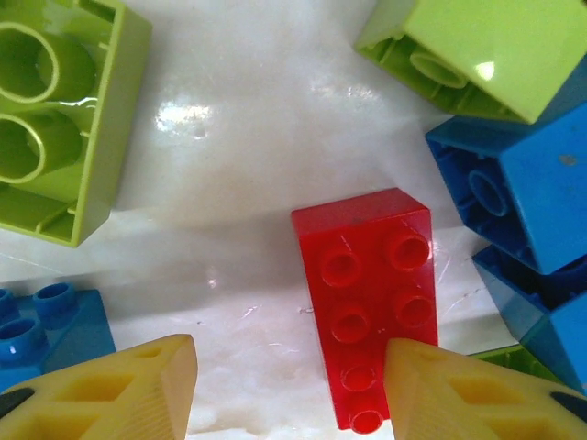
The range from the camera to the red brick at pixel (372, 302) is 3.5 in.
The Euclidean distance from the red brick at pixel (372, 302) to point (541, 348) measures 2.2 in.
In the real scene, point (305, 217) and point (255, 351) are separated by 2.0 in, point to point.
Point (541, 348) lies at roughly 4.0 in from the camera.
The distance from the camera to point (150, 38) is 3.3 in.
From the viewpoint of this photo, point (287, 36) is 3.4 in away.
